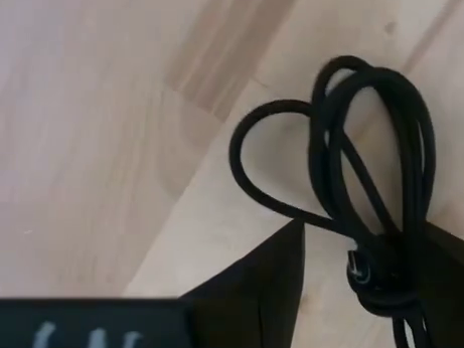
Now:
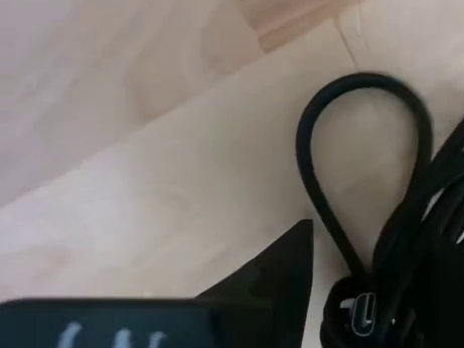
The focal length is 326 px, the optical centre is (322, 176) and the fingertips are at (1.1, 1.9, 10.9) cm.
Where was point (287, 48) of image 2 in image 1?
[233, 111]
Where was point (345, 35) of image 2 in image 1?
[266, 81]
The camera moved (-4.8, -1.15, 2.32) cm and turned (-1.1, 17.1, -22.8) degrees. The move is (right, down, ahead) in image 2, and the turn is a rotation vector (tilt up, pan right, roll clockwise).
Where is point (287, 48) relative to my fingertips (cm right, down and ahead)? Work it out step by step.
Same point in image 1: (233, 111)
Lens distortion: small
Corrected for the turn = (233, 111) rotated by (1.1, -17.1, 22.8) degrees = (158, 42)
Shift in x = 158 - 287 = -129 px
Pixels from centre = 158 - 322 = -164 px
Depth = (focal length · move right - pixels from centre · move ahead) / shift = (326 · (-4.8) - (-164) · 2.32) / (-129) = (-1564.8 - (-380.48)) / (-129) = -1184.32 / (-129) = 9.2 cm
Right of the camera = (x - centre x) · depth / focal length = (287 - 322) · 9.2 / 326 = -1.0 cm
Down from the camera = (y - centre y) · depth / focal length = (48 - 176) · 9.2 / 326 = -3.6 cm
Offset = (right, down, depth) - fingertips = (-1.0, -3.6, 9.2) - (1.1, 1.9, 10.9) = (-2.1, -5.5, -1.7) cm
Between the fingers? no
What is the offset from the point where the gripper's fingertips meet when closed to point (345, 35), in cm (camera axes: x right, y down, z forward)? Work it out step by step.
Same point in image 1: (266, 81)
Lens distortion: small
Corrected for the turn = (266, 81) rotated by (1.1, -17.1, 22.8) degrees = (208, 30)
Shift in x = 208 - 345 = -137 px
Pixels from centre = 208 - 322 = -114 px
Depth = (focal length · move right - pixels from centre · move ahead) / shift = (326 · (-4.8) - (-114) · 2.32) / (-137) = (-1564.8 - (-264.48)) / (-137) = -1300.32 / (-137) = 9.5 cm
Right of the camera = (x - centre x) · depth / focal length = (345 - 322) · 9.5 / 326 = 0.7 cm
Down from the camera = (y - centre y) · depth / focal length = (35 - 176) · 9.5 / 326 = -4.1 cm
Offset = (right, down, depth) - fingertips = (0.7, -4.1, 9.5) - (1.1, 1.9, 10.9) = (-0.4, -6.0, -1.4) cm
Between the fingers? no
